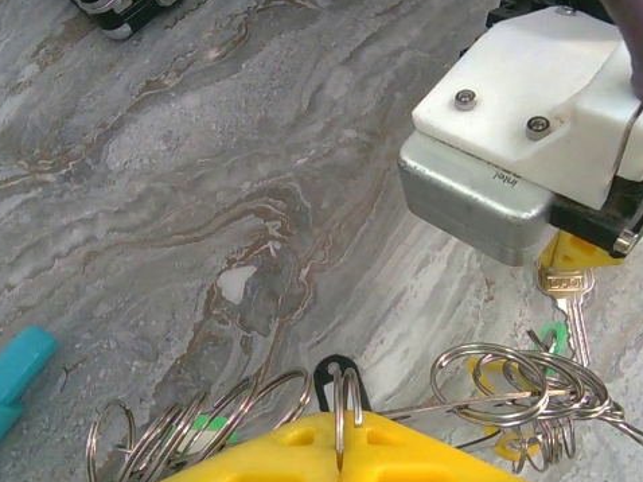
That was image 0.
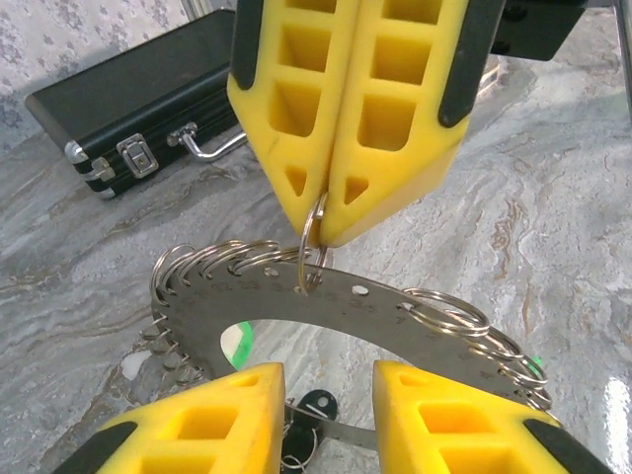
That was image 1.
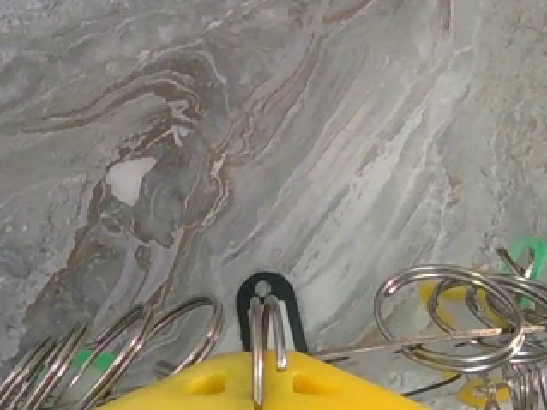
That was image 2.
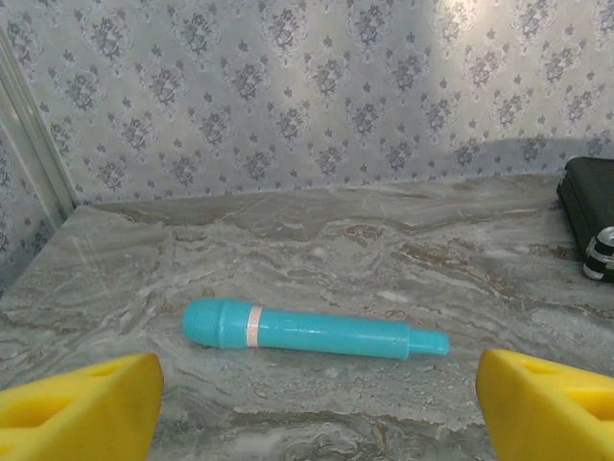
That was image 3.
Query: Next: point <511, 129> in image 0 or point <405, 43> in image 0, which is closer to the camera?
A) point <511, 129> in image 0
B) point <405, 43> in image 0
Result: A
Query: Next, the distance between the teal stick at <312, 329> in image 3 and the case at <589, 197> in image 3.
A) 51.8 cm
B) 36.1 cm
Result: B
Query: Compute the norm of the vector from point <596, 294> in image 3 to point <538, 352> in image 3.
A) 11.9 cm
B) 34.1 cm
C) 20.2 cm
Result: A
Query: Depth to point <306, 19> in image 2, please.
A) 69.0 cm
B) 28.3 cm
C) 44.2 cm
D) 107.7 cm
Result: B
